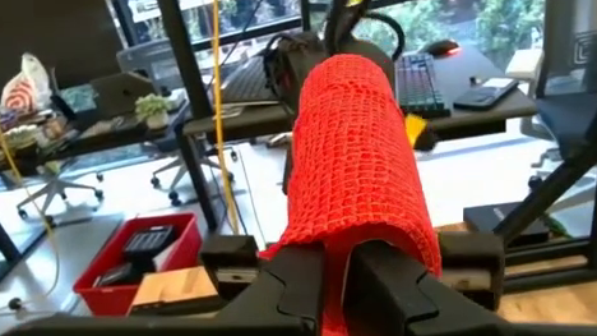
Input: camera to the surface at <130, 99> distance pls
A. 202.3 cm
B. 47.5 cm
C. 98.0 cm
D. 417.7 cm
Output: A
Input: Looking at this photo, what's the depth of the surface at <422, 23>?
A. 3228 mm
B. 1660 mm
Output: A
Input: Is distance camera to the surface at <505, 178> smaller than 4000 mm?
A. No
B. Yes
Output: B
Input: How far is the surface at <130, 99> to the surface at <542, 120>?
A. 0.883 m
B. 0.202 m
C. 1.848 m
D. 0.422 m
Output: C
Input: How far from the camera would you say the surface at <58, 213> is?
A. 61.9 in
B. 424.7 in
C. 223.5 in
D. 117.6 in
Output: D
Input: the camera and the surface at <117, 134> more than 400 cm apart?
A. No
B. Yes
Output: A
